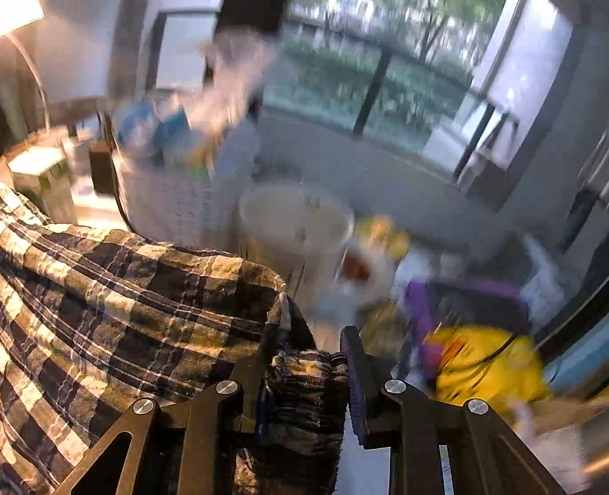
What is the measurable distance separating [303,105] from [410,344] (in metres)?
1.90

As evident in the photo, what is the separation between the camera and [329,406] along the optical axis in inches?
3.36

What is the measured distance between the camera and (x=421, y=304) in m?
0.24

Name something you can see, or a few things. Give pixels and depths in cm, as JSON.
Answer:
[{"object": "pants", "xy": [90, 308], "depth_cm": 11.2}, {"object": "white mug", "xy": [300, 223], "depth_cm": 21.9}]

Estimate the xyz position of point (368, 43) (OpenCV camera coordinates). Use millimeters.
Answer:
(388, -1294, 1335)

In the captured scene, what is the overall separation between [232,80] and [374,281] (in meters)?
0.20

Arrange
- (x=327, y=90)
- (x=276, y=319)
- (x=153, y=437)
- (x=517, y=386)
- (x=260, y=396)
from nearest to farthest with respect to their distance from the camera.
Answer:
(x=153, y=437)
(x=260, y=396)
(x=276, y=319)
(x=517, y=386)
(x=327, y=90)

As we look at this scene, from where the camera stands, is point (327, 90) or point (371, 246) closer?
point (371, 246)

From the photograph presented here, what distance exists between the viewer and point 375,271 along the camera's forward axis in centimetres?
21.3

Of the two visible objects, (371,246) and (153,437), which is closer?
(153,437)

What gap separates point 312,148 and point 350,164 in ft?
0.88

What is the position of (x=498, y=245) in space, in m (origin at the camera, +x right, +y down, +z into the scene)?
(1.466, -0.036, 1.703)

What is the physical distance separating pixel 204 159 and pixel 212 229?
5.3 centimetres

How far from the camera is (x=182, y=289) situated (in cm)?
12.0

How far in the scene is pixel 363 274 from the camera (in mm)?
218

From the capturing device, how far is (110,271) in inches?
4.86

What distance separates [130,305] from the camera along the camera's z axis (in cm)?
11.4

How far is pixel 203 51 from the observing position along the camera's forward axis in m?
0.20
